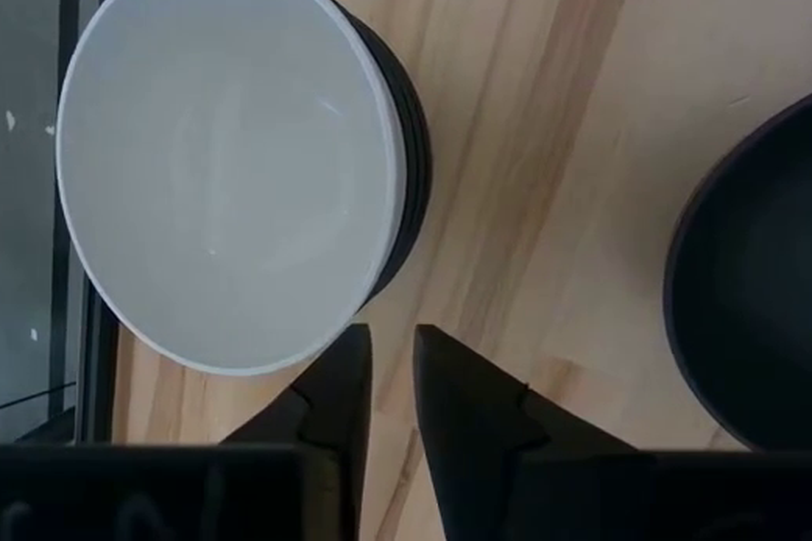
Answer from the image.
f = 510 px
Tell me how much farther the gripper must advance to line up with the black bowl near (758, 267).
113mm
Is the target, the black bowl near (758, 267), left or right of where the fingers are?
right
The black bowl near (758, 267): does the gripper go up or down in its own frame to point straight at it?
down
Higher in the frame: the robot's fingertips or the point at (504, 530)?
the robot's fingertips
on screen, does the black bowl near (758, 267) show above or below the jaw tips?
above
